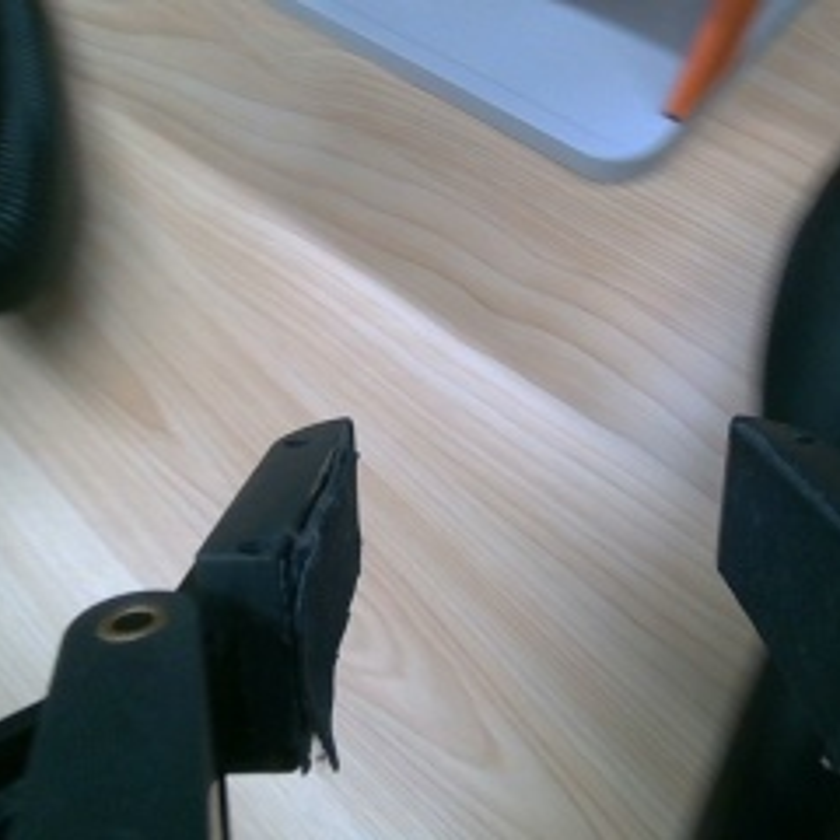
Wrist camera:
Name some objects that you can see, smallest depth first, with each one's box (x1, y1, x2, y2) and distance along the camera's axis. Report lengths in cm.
- orange stick: [665, 0, 760, 122], 25.6 cm
- gray plastic tray: [273, 0, 805, 182], 29.3 cm

